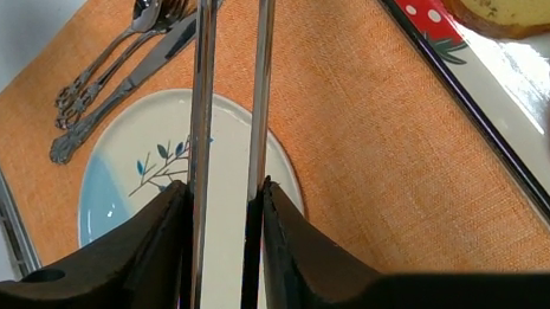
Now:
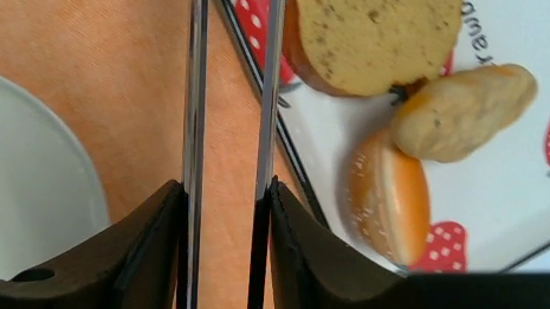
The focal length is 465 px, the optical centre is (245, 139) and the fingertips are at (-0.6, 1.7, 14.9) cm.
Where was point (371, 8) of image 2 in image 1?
out of view
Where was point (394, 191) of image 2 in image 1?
out of view
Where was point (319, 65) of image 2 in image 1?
[480, 7]
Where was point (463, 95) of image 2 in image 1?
out of view
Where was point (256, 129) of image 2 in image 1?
[425, 91]
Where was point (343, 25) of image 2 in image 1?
out of view
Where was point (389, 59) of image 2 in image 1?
out of view
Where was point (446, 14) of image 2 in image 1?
out of view
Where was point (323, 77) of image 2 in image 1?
[487, 18]
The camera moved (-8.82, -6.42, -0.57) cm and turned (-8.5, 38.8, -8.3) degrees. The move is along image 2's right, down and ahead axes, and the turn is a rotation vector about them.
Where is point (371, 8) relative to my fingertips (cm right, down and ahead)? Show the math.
Same point in image 1: out of view, so can't triangulate
Estimated depth ≈ 28.6 cm
Right of the camera = (x − centre x) × depth / focal length = (371 − 245) × 28.6 / 465 = 7.7 cm
Down from the camera = (y − centre y) × depth / focal length = (8 − 139) × 28.6 / 465 = -8.1 cm
Offset = (right, down, depth) − fingertips = (7.7, -8.1, 28.6) − (-0.6, 1.7, 14.9) = (8.3, -9.8, 13.7) cm
Between the fingers? no
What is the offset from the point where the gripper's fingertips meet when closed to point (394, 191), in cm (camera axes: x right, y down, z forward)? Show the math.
Same point in image 1: out of view, so can't triangulate
Estimated depth ≈ 27.0 cm
Right of the camera = (x − centre x) × depth / focal length = (394 − 245) × 27.0 / 465 = 8.7 cm
Down from the camera = (y − centre y) × depth / focal length = (191 − 139) × 27.0 / 465 = 3.0 cm
Offset = (right, down, depth) − fingertips = (8.7, 3.0, 27.0) − (-0.6, 1.7, 14.9) = (9.3, 1.3, 12.1) cm
Between the fingers? no
